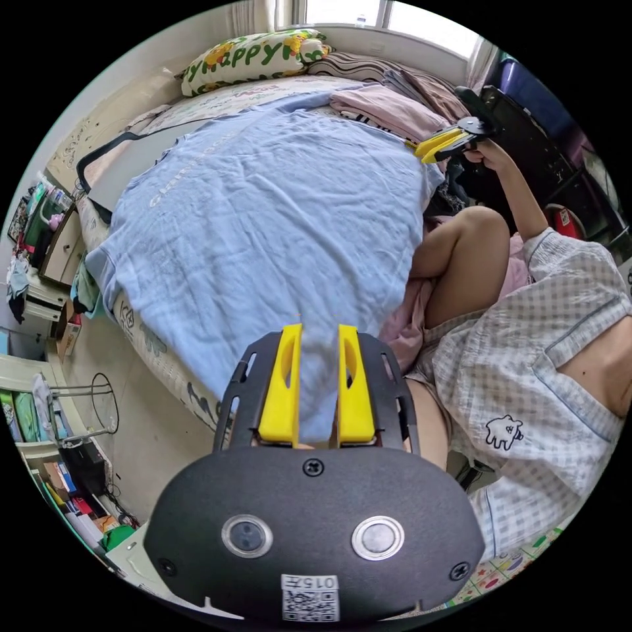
pixel x=457, y=377 observed depth (cm) = 29.5
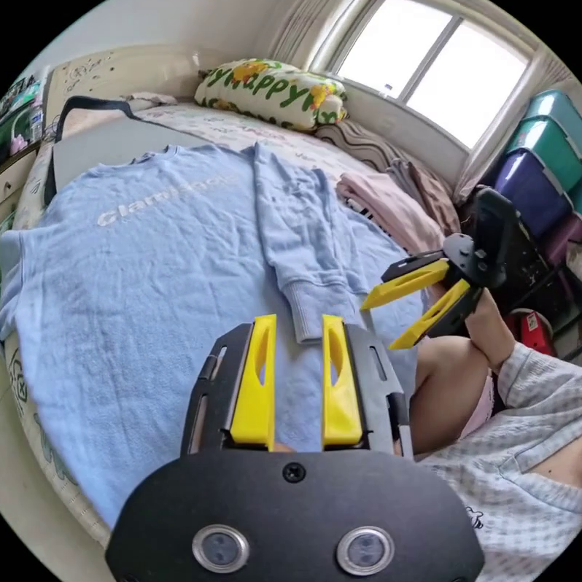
pixel x=249, y=171 observed depth (cm) = 39.5
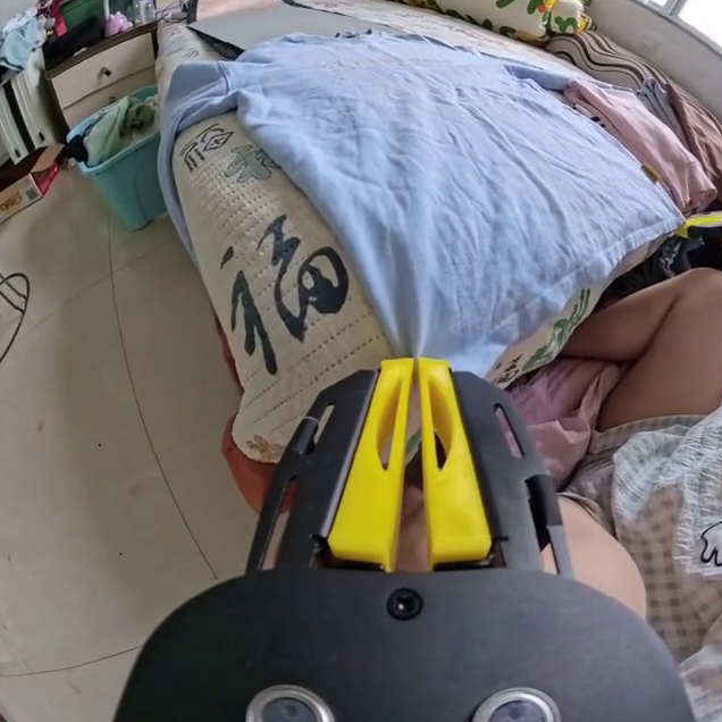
pixel x=489, y=251 observed depth (cm) = 19.8
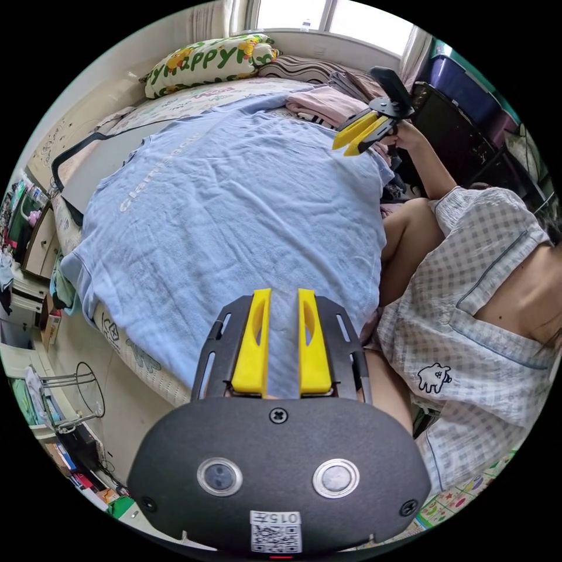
pixel x=311, y=218 observed depth (cm) = 21.3
